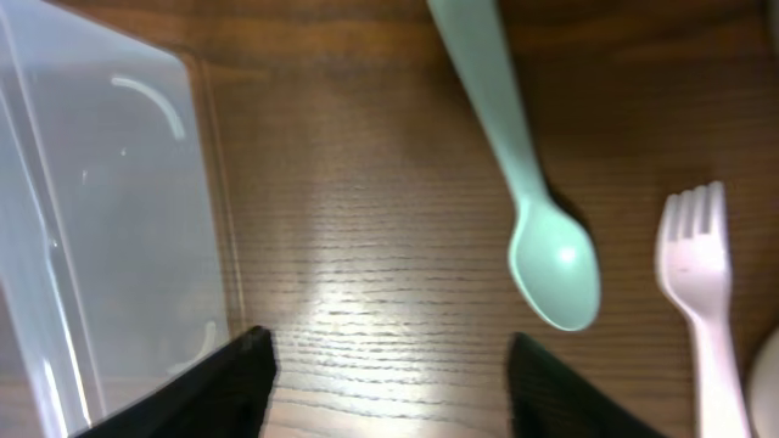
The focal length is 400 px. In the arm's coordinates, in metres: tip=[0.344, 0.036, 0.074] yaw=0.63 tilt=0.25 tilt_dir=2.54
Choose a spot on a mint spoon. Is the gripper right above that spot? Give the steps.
Mint spoon: pixel (554, 263)
Where the gripper would land: (402, 257)
Error right in the picture ~ 0.063 m
Error up in the picture ~ 0.002 m
Picture right, in the arm's axes = (cos(yaw), sin(yaw)) = (cos(0.63), sin(0.63)) = (0.808, 0.589)
Picture up, in the arm's axes = (-sin(yaw), cos(yaw)) = (-0.589, 0.808)
Move = error right * picture right + error up * picture up = 0.063 * (0.808, 0.589) + 0.002 * (-0.589, 0.808) = (0.050, 0.039) m
Target = tip + move = (0.344, 0.036) + (0.050, 0.039) = (0.394, 0.075) m
Distance to move = sqrt(0.050**2 + 0.039**2) = 0.063 m
Lined up (within 0.02 m)? 0.063 >= 0.02, so no
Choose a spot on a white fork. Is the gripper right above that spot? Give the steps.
White fork: pixel (704, 280)
Where the gripper would land: (402, 257)
Error right in the picture ~ 0.127 m
Error up in the picture ~ -0.004 m
Picture right, in the arm's axes = (cos(yaw), sin(yaw)) = (cos(0.63), sin(0.63)) = (0.808, 0.589)
Picture up, in the arm's axes = (-sin(yaw), cos(yaw)) = (-0.589, 0.808)
Move = error right * picture right + error up * picture up = 0.127 * (0.808, 0.589) + (-0.004) * (-0.589, 0.808) = (0.105, 0.072) m
Target = tip + move = (0.344, 0.036) + (0.105, 0.072) = (0.449, 0.108) m
Distance to move = sqrt(0.105**2 + 0.072**2) = 0.127 m
Lined up (within 0.02 m)? 0.127 >= 0.02, so no
